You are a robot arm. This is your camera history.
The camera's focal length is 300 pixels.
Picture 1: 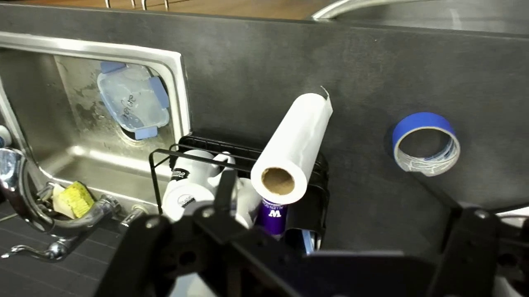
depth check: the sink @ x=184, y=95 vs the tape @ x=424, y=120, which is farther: sink
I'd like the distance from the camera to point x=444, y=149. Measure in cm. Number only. 46.8
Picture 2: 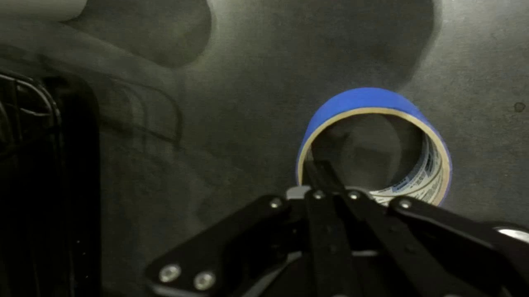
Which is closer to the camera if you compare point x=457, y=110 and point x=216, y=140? point x=457, y=110
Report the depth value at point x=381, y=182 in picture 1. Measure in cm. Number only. 53.4
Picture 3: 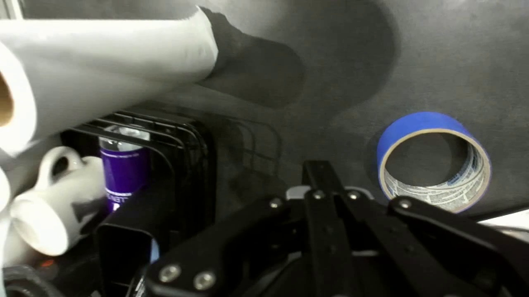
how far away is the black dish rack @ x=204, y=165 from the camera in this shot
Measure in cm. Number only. 32.2
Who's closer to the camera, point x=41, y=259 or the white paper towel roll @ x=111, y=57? white paper towel roll @ x=111, y=57
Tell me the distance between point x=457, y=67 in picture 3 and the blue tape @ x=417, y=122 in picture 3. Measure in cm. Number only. 6.0
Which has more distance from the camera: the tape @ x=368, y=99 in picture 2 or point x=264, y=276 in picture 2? tape @ x=368, y=99 in picture 2
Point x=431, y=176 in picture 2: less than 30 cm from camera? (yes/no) yes
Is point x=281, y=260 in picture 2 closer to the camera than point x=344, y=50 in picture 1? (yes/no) yes
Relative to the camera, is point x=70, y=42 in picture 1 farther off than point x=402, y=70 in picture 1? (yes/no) yes
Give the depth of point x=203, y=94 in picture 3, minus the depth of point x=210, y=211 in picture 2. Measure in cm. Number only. 7.2
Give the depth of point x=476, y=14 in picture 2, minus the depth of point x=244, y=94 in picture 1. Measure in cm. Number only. -35.8
